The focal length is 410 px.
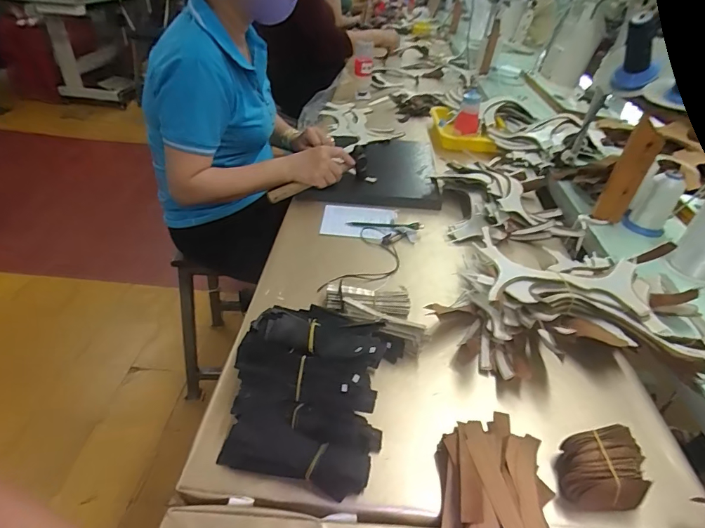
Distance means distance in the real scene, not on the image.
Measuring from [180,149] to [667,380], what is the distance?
0.808 m

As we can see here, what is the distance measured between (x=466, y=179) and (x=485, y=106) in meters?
0.398

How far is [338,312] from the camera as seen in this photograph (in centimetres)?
56.4

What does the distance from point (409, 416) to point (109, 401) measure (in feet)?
3.652

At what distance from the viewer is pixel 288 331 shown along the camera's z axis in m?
0.468

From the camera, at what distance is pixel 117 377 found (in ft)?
4.172

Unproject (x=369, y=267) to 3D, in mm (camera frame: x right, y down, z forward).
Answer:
(26, 6, 652)

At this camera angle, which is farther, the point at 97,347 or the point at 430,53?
the point at 430,53

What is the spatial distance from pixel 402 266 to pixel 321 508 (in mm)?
387

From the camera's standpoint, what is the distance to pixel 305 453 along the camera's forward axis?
0.404 metres

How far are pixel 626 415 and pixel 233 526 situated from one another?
0.451 meters

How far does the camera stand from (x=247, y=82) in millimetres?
758

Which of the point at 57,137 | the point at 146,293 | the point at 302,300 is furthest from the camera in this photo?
the point at 57,137

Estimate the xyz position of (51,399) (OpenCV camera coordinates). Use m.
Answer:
(-0.915, 0.411, 1.249)

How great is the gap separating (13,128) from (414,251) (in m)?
2.541

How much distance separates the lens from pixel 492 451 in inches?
15.68

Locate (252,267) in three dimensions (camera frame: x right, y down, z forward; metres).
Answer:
(-0.230, 0.009, 0.944)

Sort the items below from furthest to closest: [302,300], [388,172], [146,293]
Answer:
[146,293] → [388,172] → [302,300]

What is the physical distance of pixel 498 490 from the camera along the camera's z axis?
36.7 cm

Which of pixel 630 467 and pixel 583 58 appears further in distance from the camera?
pixel 583 58

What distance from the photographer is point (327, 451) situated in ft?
1.326

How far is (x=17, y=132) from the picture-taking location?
2.213 meters

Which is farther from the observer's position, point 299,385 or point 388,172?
point 388,172
